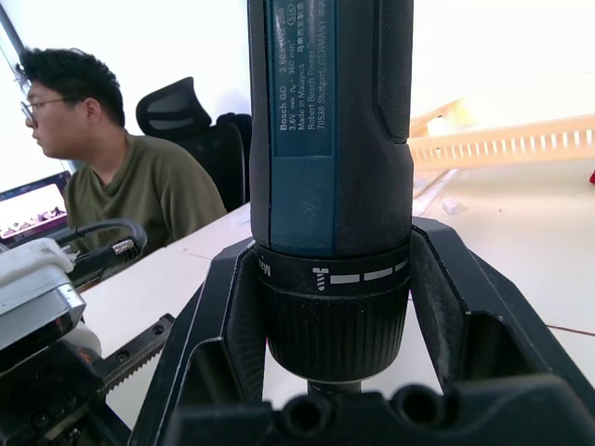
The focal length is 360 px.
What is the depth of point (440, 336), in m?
0.069
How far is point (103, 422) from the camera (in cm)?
12.7
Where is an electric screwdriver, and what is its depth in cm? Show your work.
Location: (331, 164)
Edges: (252, 197), (411, 197)
Apparent size = 411 - 252 = 159 px
Real size ≈ 3.4 cm
Depth = focal length · real size / apparent size = 360 · 3.4 / 159 = 7.7 cm
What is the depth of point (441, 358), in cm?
6.9
